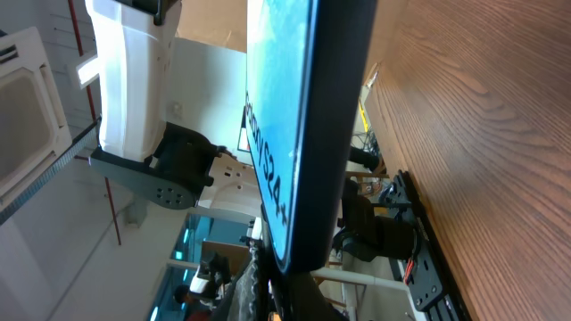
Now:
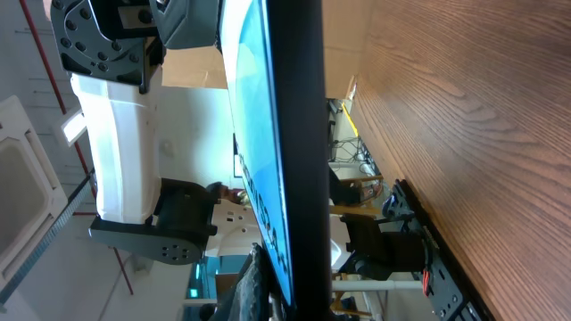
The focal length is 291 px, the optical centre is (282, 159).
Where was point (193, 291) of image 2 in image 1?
[178, 253]
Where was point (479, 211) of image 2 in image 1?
[476, 210]
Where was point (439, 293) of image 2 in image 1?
[419, 283]
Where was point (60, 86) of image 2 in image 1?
[81, 27]
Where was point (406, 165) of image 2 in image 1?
[412, 157]
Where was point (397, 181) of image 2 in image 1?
[400, 172]
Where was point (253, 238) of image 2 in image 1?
[247, 196]
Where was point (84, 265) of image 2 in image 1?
[78, 208]
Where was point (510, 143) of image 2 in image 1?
[524, 145]
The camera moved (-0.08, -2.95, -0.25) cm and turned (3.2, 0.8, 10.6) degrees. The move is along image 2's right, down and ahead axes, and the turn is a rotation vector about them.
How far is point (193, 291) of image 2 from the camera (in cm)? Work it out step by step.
Match in image 1: (178, 253)
Lens distortion: small
With the camera's turn undone = (178, 253) rotated by (-3.2, -0.8, -10.6) degrees = (192, 290)
Parallax in x = 192 - 193 = -1 px, too small to triangulate
Estimated depth ≈ 504.9 cm
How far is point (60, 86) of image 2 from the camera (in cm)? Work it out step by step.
Match in image 1: (81, 27)
Lens distortion: small
With the camera's turn undone = (81, 27) rotated by (-3.2, -0.8, -10.6) degrees = (60, 84)
Parallax in y = 84 - 86 = -2 px, too small to triangulate
Estimated depth ≈ 347.4 cm
